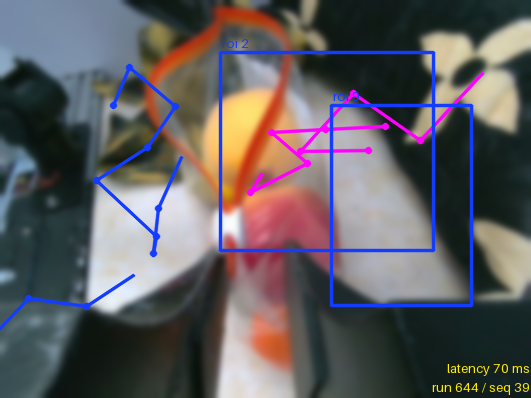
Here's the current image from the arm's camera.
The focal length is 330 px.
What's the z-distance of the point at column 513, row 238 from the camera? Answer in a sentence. The camera depth at the point at column 513, row 238 is 26.9 cm.
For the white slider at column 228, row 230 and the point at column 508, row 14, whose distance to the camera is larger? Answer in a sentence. Of the white slider at column 228, row 230 and the point at column 508, row 14, the more remote from the camera is the point at column 508, row 14.
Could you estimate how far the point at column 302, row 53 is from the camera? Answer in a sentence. The distance from the camera to the point at column 302, row 53 is 56.1 cm.
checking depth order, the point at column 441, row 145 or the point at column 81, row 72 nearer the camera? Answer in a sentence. Comparing the point at column 441, row 145 with the point at column 81, row 72, the nearer to the camera is the point at column 441, row 145.
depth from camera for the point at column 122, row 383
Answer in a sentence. In camera coordinates, the point at column 122, row 383 has a depth of 3.8 cm.
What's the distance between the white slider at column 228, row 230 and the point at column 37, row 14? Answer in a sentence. The point at column 37, row 14 lies at a distance from the white slider at column 228, row 230 of about 74.9 cm.
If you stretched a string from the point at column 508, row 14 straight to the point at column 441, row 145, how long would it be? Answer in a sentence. The point at column 508, row 14 and the point at column 441, row 145 sit about 14.1 cm from each other.
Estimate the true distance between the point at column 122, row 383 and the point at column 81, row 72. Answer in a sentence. The point at column 122, row 383 and the point at column 81, row 72 sit about 84.6 cm from each other.
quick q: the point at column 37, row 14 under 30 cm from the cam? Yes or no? no
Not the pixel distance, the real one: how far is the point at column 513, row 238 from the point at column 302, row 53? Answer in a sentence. A string stretched from the point at column 513, row 238 to the point at column 302, row 53 would measure 43.4 cm.
